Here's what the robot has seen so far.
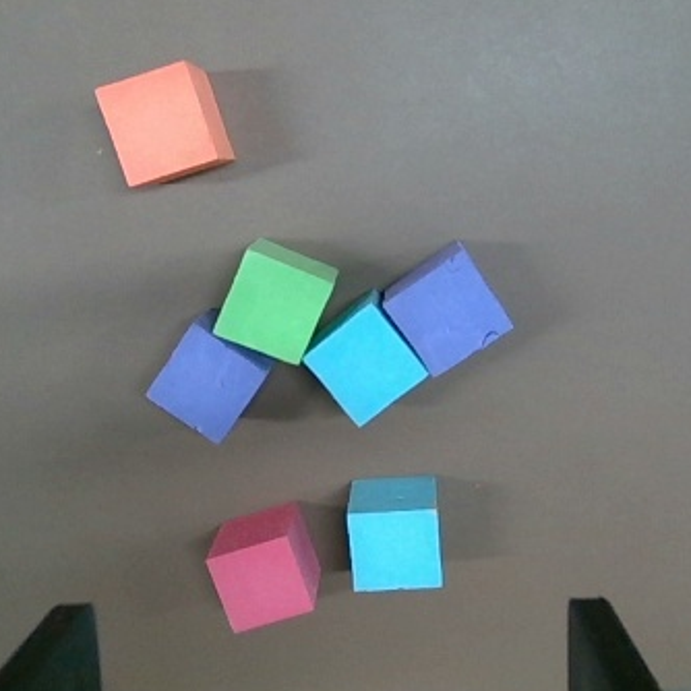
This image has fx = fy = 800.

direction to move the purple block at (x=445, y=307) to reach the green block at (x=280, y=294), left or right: left
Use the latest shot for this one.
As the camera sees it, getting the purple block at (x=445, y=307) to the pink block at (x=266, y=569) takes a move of 120 millimeters to the left, 180 millimeters down and 41 millimeters forward.
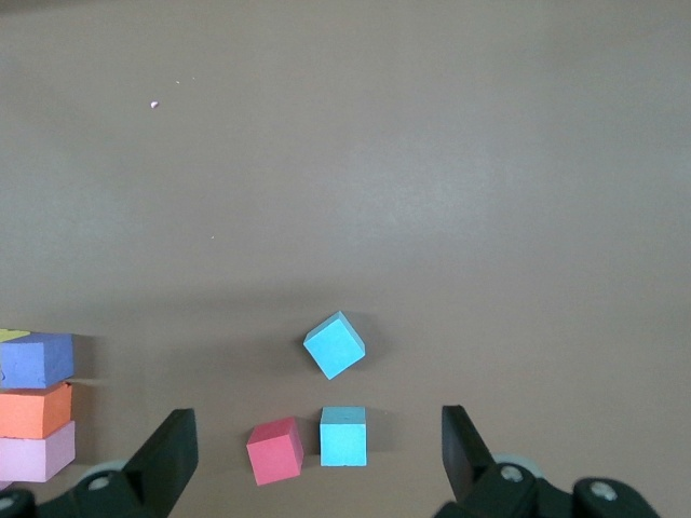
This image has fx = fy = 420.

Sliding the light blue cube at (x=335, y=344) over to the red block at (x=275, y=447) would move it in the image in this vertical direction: down.
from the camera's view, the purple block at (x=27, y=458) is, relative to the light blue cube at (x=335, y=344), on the left.
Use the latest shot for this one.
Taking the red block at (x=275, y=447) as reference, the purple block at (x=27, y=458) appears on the left side in the photo.
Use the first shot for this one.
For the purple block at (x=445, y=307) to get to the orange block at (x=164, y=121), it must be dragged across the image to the left.
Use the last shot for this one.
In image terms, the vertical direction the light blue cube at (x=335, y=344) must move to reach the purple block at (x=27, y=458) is down.
